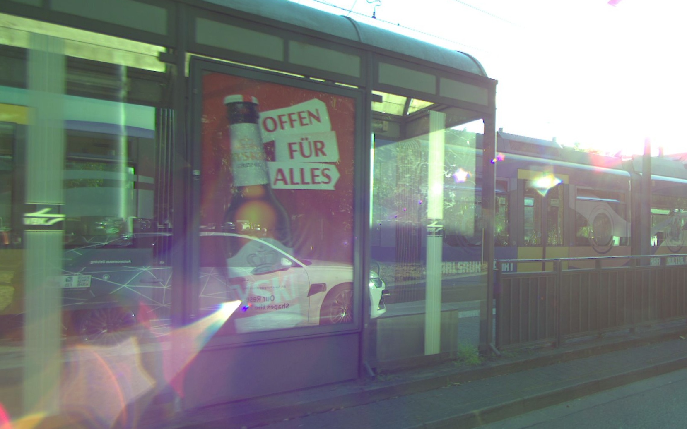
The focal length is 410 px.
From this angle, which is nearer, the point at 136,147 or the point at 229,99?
the point at 229,99

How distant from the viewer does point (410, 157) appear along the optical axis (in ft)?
21.8

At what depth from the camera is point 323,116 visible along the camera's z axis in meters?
3.16

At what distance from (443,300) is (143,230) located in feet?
14.7

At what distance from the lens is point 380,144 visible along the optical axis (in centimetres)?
642

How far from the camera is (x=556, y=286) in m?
4.26

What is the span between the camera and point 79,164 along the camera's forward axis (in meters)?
2.48

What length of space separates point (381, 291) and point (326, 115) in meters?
3.89

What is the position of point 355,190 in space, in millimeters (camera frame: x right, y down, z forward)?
(100, -178, 3246)

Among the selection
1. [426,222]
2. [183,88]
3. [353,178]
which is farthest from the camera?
[426,222]

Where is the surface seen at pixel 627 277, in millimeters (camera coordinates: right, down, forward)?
(3547, 759, 4858)

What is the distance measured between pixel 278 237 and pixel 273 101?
0.94 m

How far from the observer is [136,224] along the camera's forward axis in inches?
197

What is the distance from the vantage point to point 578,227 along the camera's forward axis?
8.55 metres

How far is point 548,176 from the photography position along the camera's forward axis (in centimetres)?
809

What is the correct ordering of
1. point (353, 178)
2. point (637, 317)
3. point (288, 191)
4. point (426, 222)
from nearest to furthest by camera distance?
point (288, 191)
point (353, 178)
point (426, 222)
point (637, 317)

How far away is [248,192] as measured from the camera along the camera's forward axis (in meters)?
2.89

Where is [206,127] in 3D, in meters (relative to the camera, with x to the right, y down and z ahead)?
(-0.90, -0.55, 2.77)

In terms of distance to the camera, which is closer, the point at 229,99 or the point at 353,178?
the point at 229,99

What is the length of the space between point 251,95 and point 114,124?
287cm

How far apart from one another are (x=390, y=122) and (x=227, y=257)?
3.15 metres

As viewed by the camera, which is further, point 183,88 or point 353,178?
point 353,178

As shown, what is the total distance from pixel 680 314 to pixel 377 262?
4360 mm
